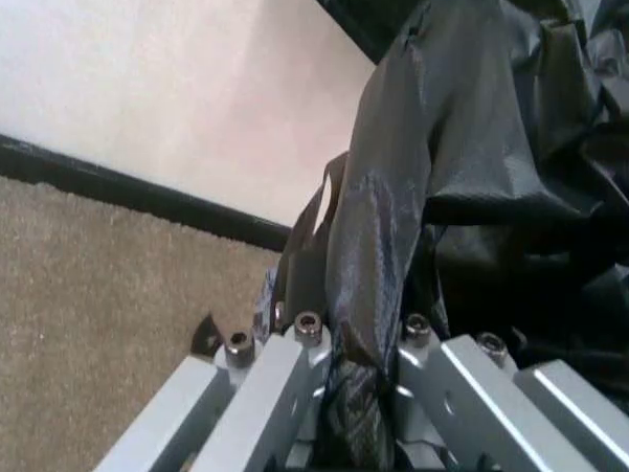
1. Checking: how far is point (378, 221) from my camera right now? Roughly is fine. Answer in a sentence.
Point (378, 221) appears at a camera distance of 9 cm.
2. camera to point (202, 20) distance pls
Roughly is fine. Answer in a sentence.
Point (202, 20) has a depth from the camera of 33 cm.
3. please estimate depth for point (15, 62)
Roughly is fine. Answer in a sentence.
The distance from the camera to point (15, 62) is 33 cm.
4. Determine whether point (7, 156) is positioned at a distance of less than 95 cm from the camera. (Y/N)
Y.
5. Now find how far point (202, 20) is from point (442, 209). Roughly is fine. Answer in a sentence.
The segment joining point (442, 209) and point (202, 20) has a length of 32 cm.
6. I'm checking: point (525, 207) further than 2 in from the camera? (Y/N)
Y.
